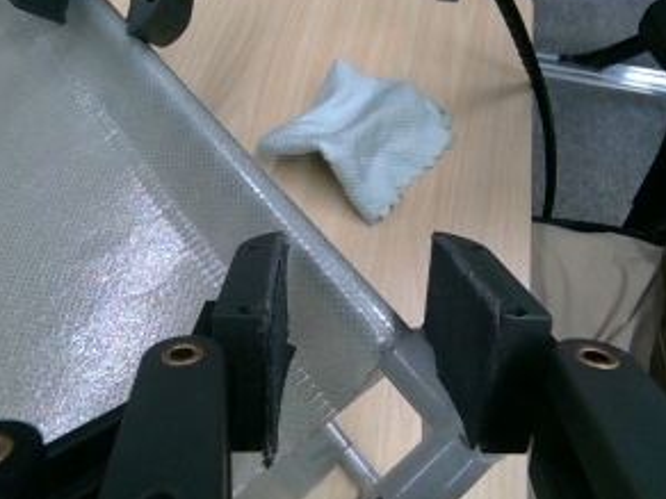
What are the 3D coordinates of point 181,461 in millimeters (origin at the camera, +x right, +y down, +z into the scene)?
(-15, 21, 49)

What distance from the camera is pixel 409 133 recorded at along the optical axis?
0.380 meters

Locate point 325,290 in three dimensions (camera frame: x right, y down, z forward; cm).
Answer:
(-0.2, 0.8, 9.9)

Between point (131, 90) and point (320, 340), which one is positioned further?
point (131, 90)

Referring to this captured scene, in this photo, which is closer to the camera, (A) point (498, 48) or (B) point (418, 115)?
(B) point (418, 115)

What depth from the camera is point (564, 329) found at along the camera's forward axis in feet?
1.345

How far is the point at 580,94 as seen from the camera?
1313 millimetres

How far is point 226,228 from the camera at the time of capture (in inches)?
4.78

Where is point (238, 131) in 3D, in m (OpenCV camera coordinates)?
(-0.075, -0.094, 0.390)

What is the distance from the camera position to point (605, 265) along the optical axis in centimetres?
42.6

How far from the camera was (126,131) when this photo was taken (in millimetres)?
149

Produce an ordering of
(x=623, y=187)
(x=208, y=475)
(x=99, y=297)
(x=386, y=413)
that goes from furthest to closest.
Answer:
(x=623, y=187)
(x=386, y=413)
(x=99, y=297)
(x=208, y=475)

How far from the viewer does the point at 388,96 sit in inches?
15.47

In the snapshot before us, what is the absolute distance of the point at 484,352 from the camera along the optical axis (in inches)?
2.91

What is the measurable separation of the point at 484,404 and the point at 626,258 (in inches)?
16.65

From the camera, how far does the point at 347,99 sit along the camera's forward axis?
1.279ft

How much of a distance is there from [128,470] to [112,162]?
0.395 ft

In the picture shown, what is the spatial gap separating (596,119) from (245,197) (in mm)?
1388

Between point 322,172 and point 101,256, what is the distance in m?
0.258

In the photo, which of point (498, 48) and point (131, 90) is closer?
point (131, 90)

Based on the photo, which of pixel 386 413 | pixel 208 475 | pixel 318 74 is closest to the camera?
pixel 208 475

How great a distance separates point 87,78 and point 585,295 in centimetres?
39.8

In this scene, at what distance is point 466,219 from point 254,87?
8.12 inches
